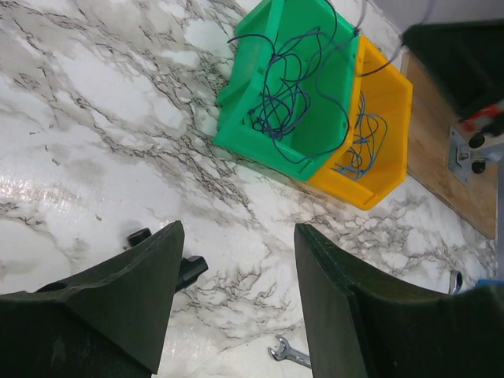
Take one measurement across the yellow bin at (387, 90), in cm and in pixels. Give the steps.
Actual size: about 18.3 cm
Edges: (348, 201), (396, 69)
Size in pixels = sqrt((396 - 348)^2 + (201 - 69)^2) = 140 px
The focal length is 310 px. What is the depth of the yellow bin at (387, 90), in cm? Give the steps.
Distance from the camera = focal length * actual size / size in pixels = 310 * 18.3 / 140 = 40.5 cm
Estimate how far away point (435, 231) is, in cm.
57.9
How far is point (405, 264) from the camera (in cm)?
51.0
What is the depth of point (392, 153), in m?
0.401
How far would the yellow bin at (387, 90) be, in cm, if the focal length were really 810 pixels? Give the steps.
Distance from the camera = focal length * actual size / size in pixels = 810 * 18.3 / 140 = 105.9 cm
